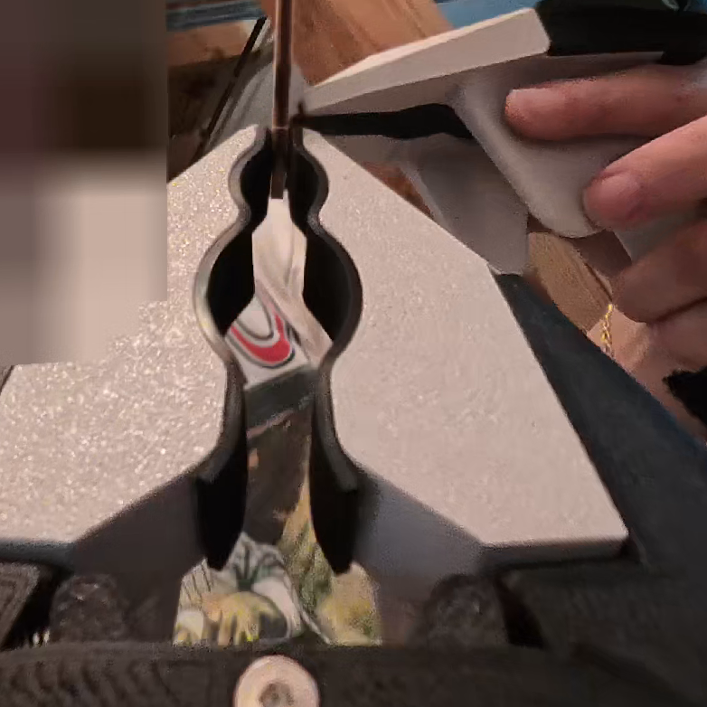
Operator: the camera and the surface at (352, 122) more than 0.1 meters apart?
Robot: yes
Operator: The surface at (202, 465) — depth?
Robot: 0.073 meters
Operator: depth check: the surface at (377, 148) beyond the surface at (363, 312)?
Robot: yes
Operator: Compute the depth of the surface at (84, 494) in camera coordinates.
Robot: 0.069 meters
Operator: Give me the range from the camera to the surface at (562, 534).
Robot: 0.072 meters
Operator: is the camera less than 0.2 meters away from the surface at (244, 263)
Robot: yes
